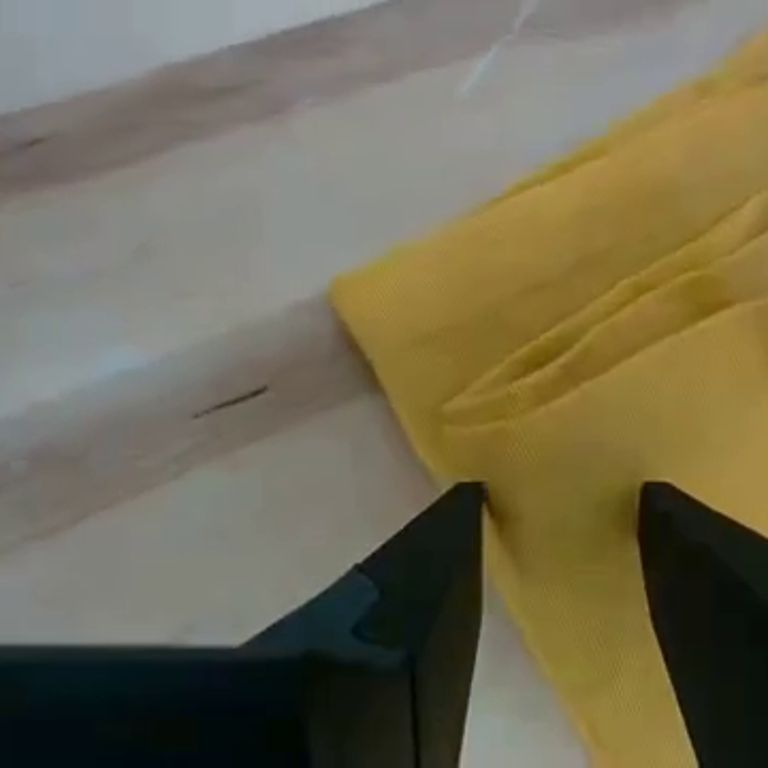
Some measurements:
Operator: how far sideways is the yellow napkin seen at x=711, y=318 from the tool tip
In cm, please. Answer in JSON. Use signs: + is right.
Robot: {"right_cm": 3.1}
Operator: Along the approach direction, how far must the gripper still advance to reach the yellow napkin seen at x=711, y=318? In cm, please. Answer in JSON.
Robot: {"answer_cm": 2.2}
